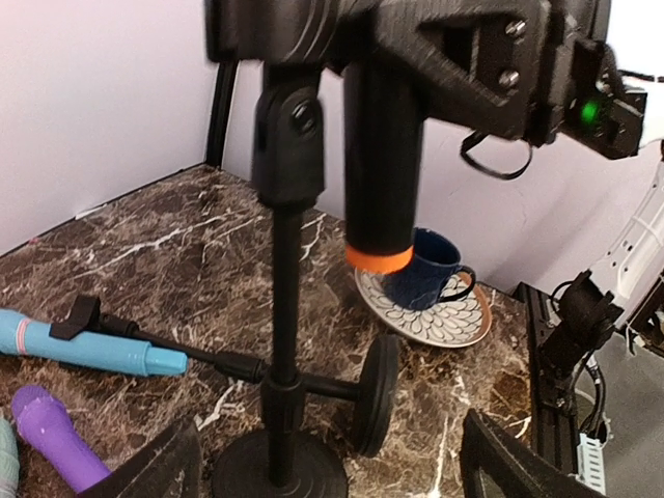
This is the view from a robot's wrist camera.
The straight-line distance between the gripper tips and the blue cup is 379 millimetres.
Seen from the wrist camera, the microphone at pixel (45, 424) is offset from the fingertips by 215 millimetres to the left.
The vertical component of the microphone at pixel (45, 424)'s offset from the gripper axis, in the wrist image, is 112 millimetres down.
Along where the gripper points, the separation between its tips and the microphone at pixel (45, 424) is 57 millimetres.
